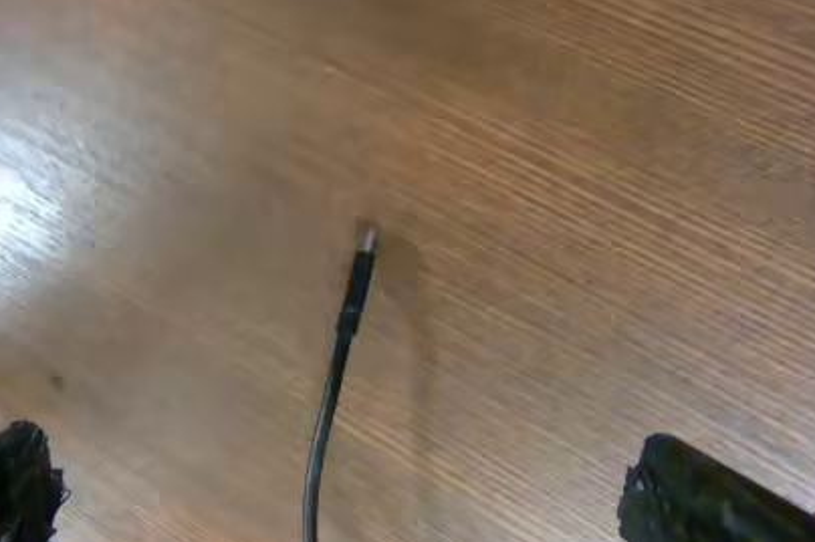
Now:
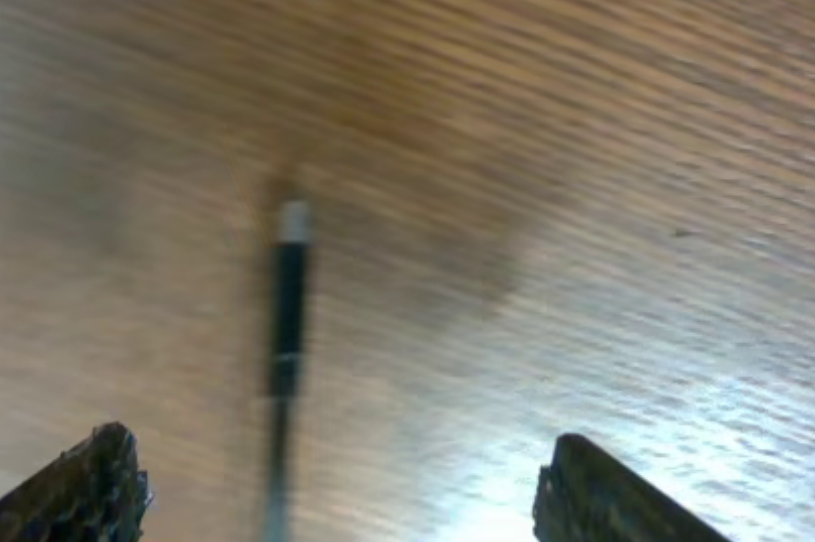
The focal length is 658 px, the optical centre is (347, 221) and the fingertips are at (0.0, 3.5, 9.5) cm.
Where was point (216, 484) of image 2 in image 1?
[302, 400]
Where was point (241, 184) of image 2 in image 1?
[343, 222]
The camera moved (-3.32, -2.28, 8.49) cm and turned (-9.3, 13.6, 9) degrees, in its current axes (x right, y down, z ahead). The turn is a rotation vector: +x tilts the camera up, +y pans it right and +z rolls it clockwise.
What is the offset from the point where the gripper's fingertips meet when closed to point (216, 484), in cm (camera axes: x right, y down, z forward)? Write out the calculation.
In image 1: (302, 400)
Lens distortion: small
With the camera's turn undone = (302, 400) rotated by (9.3, -13.6, -9) degrees = (165, 311)
Shift in y = 311 - 484 = -173 px
Pixels from centre = 311 - 221 = 90 px
Depth = (focal length · move down - pixels from centre · move ahead) / shift = (658 · (-2.28) - 90 · 8.49) / (-173) = (-1500.24 - 764.1) / (-173) = -2264.34 / (-173) = 13.1 cm
Right of the camera = (x - centre x) · depth / focal length = (216 - 347) · 13.1 / 658 = -2.6 cm
Down from the camera = (y - centre y) · depth / focal length = (484 - 221) · 13.1 / 658 = 5.2 cm
From the fingertips = (right, down, depth) - fingertips = (-2.6, 5.2, 13.1) - (0.0, 3.5, 9.5) = (-2.6, 1.7, 3.6) cm
Between the fingers? no
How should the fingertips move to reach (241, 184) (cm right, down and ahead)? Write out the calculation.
In image 1: (343, 222)
Lens distortion: small
With the camera's turn undone = (343, 222) rotated by (9.3, -13.6, -9) degrees = (174, 126)
Shift in x = 174 - 241 = -67 px
Pixels from centre = 174 - 347 = -173 px
Depth = (focal length · move right - pixels from centre · move ahead) / shift = (658 · (-3.32) - (-173) · 8.49) / (-67) = (-2184.56 - (-1468.77)) / (-67) = -715.79 / (-67) = 10.7 cm
Right of the camera = (x - centre x) · depth / focal length = (241 - 347) · 10.7 / 658 = -1.7 cm
Down from the camera = (y - centre y) · depth / focal length = (184 - 221) · 10.7 / 658 = -0.6 cm
From the fingertips = (right, down, depth) - fingertips = (-1.7, -0.6, 10.7) - (0.0, 3.5, 9.5) = (-1.7, -4.1, 1.2) cm
Between the fingers? no
